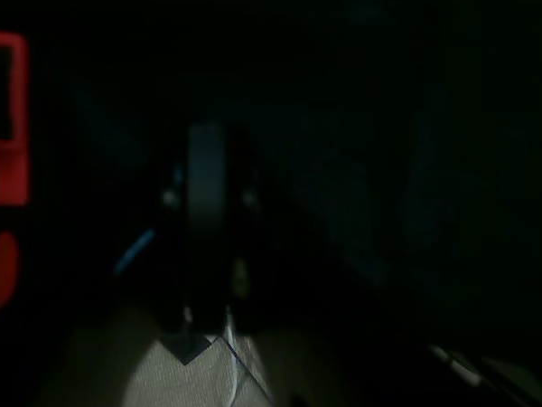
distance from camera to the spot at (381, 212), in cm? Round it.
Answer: 18 cm
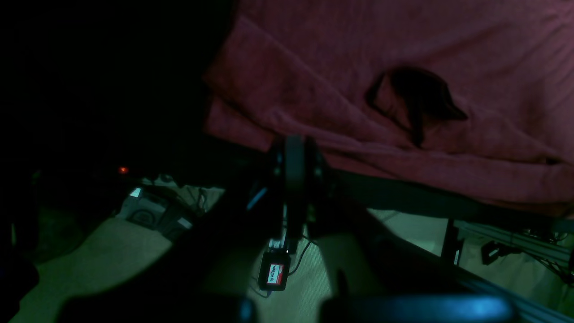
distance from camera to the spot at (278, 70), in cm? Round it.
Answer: 16 cm
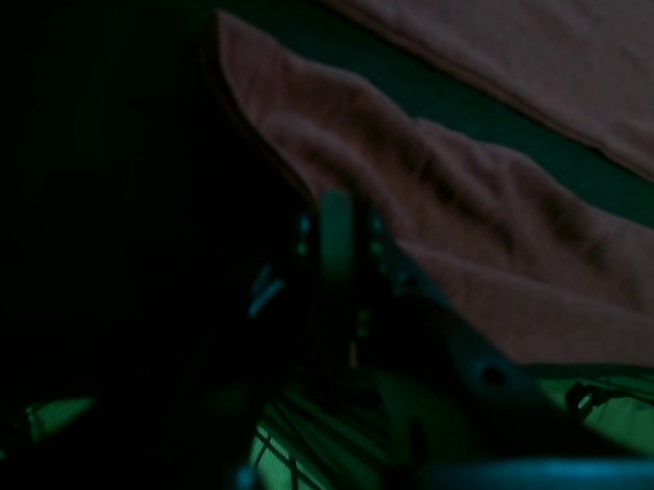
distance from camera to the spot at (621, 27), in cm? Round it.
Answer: 23 cm
